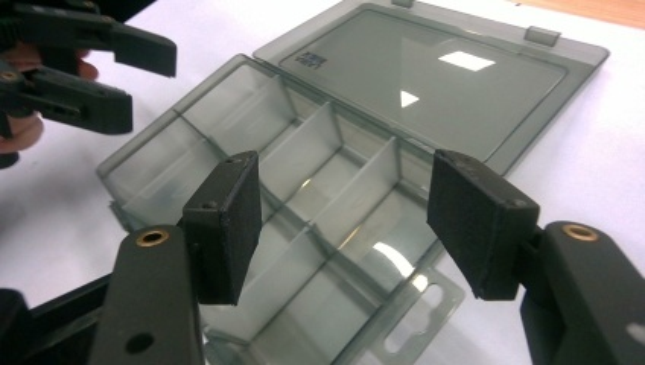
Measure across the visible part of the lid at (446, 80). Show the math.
True size: about 24.0 cm
Edge pixels: (272, 42), (560, 105)
Apparent size = sqrt((560 - 272)^2 + (105 - 42)^2) = 295 px
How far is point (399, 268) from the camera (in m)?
0.174
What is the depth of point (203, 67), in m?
0.324
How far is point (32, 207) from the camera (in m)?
0.277
